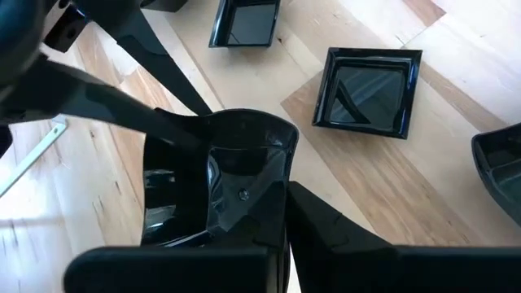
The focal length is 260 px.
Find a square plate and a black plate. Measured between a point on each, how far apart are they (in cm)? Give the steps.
Square plate: pixel (368, 86), depth ≈ 19.1 cm
Black plate: pixel (496, 146), depth ≈ 13.5 cm
Offset across the image ≈ 6.3 cm
Depth offset = 19.1 - 13.5 = 5.6 cm
Distance = sqrt(offset across the image^2 + depth offset^2) = sqrt(6.3^2 + 5.6^2) = 8.4 cm
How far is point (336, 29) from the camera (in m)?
0.21
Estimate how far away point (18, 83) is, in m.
0.09
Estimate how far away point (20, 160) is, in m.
0.34
